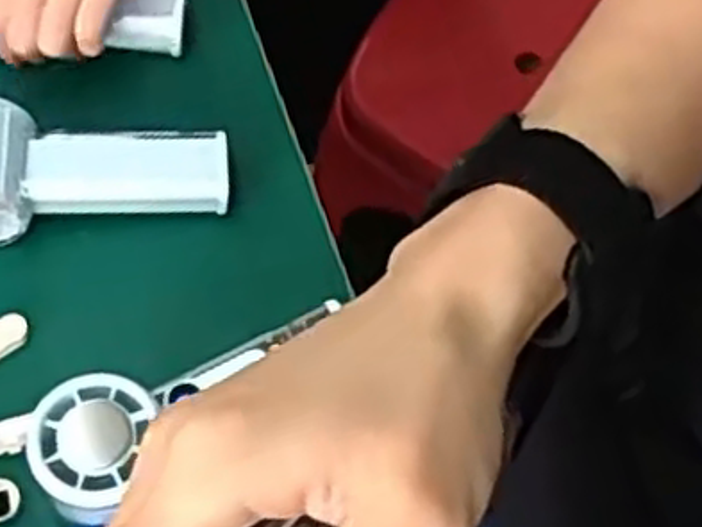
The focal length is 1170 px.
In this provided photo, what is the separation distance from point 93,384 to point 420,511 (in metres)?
0.294

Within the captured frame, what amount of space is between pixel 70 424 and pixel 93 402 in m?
0.013

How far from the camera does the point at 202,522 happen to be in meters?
0.228

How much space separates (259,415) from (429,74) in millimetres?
826

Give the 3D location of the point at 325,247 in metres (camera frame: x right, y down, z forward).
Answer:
(-0.013, -0.008, 0.615)

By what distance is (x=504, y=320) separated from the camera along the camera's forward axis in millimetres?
261

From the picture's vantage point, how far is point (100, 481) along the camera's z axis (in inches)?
18.73

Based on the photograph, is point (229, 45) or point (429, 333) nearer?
point (429, 333)

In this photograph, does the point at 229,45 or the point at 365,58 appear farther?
the point at 365,58

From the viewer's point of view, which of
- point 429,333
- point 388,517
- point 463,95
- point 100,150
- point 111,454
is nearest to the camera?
point 388,517

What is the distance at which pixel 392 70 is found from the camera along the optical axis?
1.032 m

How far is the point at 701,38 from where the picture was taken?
0.316 meters

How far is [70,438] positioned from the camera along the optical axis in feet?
1.569

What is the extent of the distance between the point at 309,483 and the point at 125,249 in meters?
0.375

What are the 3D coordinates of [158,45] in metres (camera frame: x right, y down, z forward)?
(-0.105, -0.119, 0.630)

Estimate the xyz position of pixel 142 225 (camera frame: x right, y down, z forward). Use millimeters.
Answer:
(-107, -19, 592)

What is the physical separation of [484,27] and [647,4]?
0.738m

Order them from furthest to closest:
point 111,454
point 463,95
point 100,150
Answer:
point 463,95 → point 100,150 → point 111,454

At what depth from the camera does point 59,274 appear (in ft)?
1.897

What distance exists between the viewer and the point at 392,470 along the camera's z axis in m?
0.229

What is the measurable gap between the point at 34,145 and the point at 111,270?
0.073 m

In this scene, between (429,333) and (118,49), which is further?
(118,49)

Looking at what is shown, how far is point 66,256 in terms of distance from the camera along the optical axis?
58.0 cm
